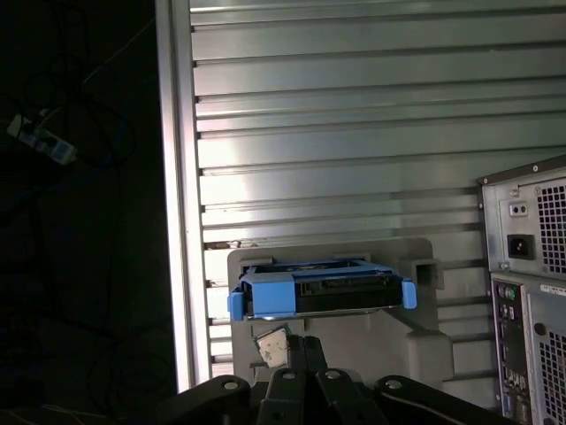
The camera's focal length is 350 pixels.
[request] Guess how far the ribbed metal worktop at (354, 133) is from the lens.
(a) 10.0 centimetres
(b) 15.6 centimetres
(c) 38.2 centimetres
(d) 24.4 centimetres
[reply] c
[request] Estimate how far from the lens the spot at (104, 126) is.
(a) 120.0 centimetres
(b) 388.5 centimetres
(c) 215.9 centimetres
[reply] a
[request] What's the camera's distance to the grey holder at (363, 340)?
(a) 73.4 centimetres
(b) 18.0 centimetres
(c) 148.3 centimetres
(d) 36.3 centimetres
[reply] d
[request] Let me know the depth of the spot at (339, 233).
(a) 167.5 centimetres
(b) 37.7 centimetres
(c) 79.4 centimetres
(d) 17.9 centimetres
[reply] b
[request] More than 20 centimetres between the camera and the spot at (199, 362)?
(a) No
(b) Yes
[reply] b
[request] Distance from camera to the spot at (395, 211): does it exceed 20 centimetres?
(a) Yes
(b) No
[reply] a
